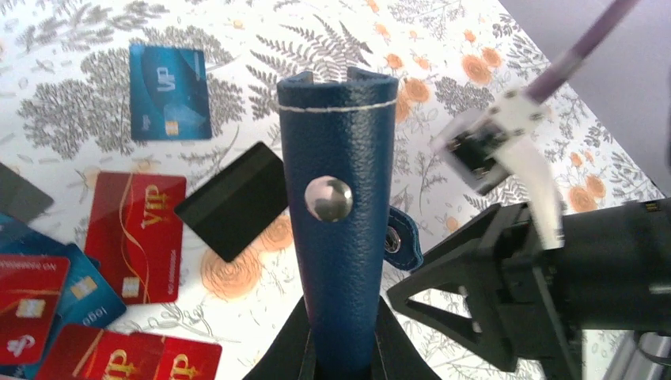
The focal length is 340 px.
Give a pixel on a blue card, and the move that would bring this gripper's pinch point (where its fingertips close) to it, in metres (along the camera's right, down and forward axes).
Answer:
[168, 91], offset (-0.131, -0.109, 0.165)

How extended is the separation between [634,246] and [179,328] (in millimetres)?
236

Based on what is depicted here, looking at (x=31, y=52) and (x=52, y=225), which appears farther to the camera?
(x=31, y=52)

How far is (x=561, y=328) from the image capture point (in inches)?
5.80

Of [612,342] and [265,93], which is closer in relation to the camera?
[265,93]

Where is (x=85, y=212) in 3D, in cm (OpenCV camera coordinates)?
(-15.7, 1.5, 21.1)

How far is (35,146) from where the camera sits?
215mm

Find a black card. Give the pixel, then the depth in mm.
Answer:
(233, 199), 247 mm

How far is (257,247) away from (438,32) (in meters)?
0.336

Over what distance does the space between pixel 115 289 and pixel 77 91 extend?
0.142 m

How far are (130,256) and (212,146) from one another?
0.306ft

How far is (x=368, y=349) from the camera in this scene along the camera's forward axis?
6.1 cm

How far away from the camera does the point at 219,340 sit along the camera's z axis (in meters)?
0.211

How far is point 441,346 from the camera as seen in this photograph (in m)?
0.262

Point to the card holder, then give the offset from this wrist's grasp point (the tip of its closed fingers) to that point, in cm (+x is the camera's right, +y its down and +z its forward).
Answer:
[340, 222], offset (-0.1, -3.0, -4.7)

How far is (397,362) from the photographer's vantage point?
5.7 centimetres

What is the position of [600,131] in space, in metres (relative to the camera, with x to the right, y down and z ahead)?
(0.354, -0.077, 0.454)

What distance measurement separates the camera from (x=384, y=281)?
0.264 meters

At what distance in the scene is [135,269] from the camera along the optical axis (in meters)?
0.209

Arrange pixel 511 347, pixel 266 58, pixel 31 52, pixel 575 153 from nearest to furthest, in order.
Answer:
pixel 511 347
pixel 31 52
pixel 266 58
pixel 575 153
